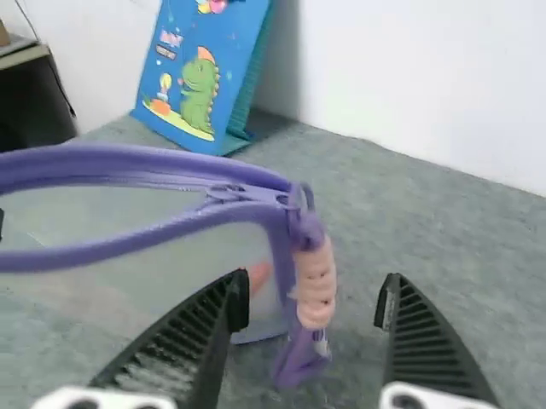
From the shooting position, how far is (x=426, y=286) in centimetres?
31.8

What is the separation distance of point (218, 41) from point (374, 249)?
0.307 m

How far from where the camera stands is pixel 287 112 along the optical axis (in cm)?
55.2

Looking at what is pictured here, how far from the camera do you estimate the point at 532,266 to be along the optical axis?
1.062 feet

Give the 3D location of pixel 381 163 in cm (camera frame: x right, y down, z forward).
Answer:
(11.8, -4.9, 45.3)

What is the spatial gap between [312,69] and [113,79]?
1.936 feet

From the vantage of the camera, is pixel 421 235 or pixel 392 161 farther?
pixel 392 161

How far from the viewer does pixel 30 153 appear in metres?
0.135

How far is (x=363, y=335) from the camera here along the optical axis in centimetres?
29.0

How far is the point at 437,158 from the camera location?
1.461ft

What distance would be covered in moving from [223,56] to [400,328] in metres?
0.428

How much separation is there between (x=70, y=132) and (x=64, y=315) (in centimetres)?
110.4

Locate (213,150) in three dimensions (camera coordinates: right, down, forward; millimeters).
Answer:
(-84, -67, 473)

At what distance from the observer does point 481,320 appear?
0.953ft

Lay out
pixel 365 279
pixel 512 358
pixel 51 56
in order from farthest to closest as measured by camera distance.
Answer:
pixel 51 56 → pixel 365 279 → pixel 512 358

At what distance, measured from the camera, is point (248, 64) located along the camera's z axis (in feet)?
1.460

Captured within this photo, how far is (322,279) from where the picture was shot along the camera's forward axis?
15.1cm

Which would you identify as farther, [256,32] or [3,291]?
[256,32]

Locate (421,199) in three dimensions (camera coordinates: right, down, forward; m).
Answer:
(0.145, -0.005, 0.399)

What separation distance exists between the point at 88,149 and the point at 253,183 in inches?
2.34

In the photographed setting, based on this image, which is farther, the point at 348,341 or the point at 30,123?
the point at 30,123

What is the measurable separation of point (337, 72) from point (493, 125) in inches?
7.22

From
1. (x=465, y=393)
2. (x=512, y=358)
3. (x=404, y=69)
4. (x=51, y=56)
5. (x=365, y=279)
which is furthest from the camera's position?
(x=51, y=56)
